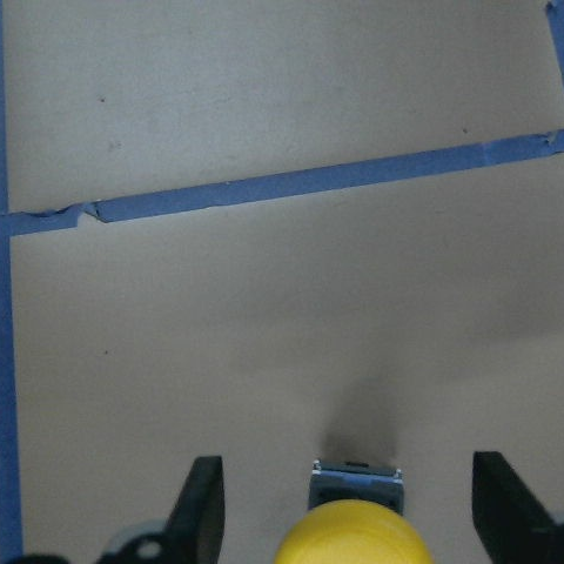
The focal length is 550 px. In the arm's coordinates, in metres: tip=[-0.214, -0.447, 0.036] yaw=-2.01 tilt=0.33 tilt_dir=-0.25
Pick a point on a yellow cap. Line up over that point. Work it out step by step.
Yellow cap: pixel (353, 538)
Where the gripper would land: (345, 471)
Error right in the image ≈ 0.001 m
Error up in the image ≈ -0.009 m
Image right, in the arm's axes = (cos(yaw), sin(yaw)) = (cos(-2.01), sin(-2.01)) = (-0.425, -0.905)
Image up, in the arm's axes = (-sin(yaw), cos(yaw)) = (0.905, -0.425)
Move = error right · image right + error up · image up = 0.001 · (-0.425, -0.905) + (-0.009) · (0.905, -0.425) = (-0.009, 0.003) m
Target = tip + move = (-0.214, -0.447) + (-0.009, 0.003) = (-0.223, -0.444) m
Distance to move = √((-0.009)² + 0.003²) = 0.009 m
Lined up already (within 0.02 m)? 0.009 < 0.02, so yes
